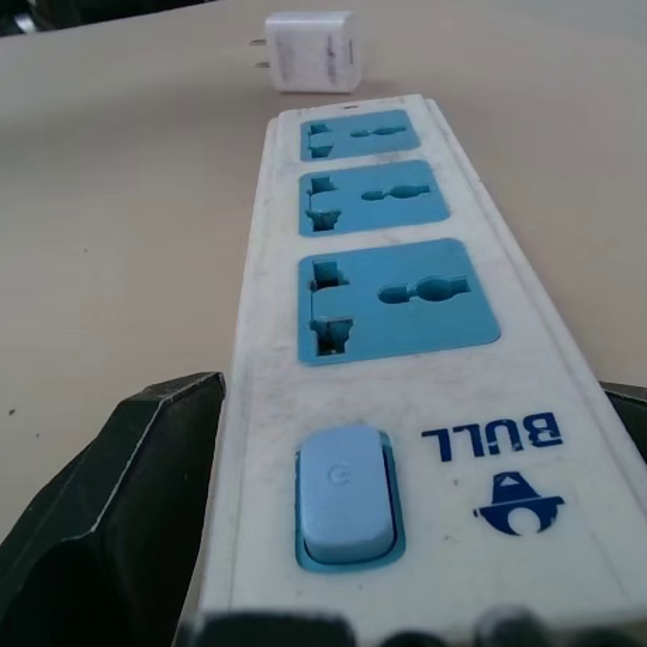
- The switch seen at (345, 516) — how wide is it in reality in metres?
- 0.011 m
- Next: the white charger seen at (314, 55) or the switch seen at (345, 516), which is closer to the camera?
- the switch
- How long would the switch seen at (345, 516) be if I held it up to a ruler in metres?
- 0.017 m
- Please determine how far apart the switch seen at (345, 516) and the white charger seen at (314, 55) are. [metres]
- 0.264 m
